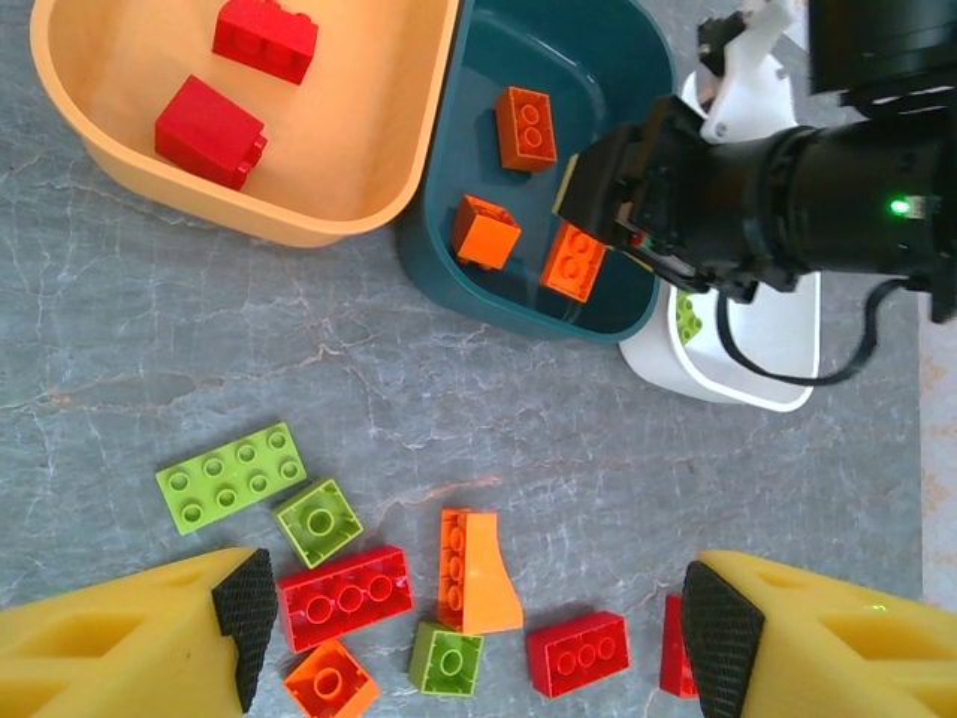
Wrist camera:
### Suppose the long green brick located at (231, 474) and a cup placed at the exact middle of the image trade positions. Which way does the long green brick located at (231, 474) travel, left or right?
right

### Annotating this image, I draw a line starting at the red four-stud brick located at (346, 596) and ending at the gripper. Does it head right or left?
right

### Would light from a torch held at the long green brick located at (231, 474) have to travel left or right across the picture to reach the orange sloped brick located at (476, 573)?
right

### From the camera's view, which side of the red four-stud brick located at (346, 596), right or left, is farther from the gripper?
left

